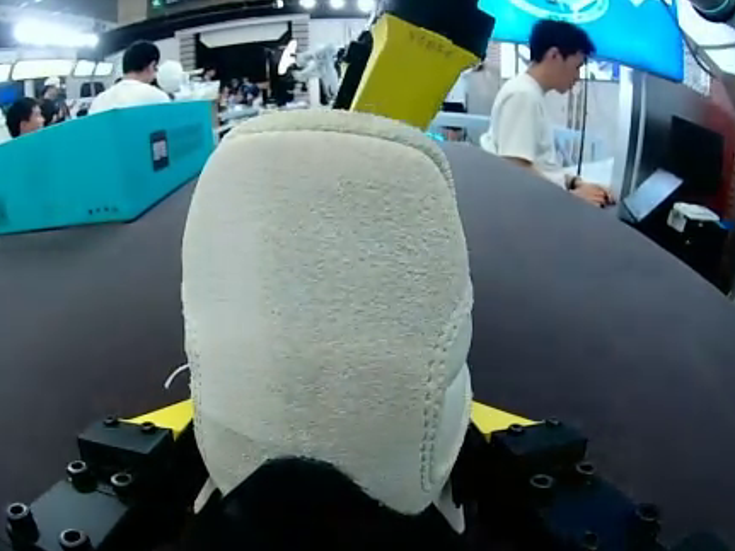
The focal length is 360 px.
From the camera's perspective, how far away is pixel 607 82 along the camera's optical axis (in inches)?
89.74

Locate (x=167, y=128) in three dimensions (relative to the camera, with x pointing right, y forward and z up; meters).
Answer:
(-0.291, 0.442, 0.217)

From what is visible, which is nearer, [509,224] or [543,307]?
[543,307]

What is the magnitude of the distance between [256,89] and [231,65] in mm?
916

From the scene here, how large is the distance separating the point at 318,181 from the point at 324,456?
5.3 cm

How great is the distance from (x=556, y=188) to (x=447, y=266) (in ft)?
1.929

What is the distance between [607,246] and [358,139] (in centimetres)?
37.8

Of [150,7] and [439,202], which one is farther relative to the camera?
[150,7]

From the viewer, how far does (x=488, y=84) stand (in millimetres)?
4182

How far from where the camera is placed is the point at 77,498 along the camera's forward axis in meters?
0.045

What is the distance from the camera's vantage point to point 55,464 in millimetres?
96

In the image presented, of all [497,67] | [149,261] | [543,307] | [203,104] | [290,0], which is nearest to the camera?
[543,307]

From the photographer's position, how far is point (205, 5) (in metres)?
4.465

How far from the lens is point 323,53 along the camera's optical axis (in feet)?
8.323

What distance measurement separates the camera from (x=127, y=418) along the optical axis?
0.426 ft

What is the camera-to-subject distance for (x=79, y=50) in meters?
3.841

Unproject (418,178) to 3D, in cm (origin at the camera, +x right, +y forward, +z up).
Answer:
(1.0, 6.7, 1.8)

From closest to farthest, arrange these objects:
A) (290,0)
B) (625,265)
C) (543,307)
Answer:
1. (543,307)
2. (625,265)
3. (290,0)

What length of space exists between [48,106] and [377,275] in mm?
3969

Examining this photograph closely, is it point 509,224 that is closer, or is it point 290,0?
point 509,224

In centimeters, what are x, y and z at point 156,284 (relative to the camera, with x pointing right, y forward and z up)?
(-15.9, 23.9, -0.7)

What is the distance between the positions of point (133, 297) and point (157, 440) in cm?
19.4

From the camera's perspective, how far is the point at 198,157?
1.902 feet
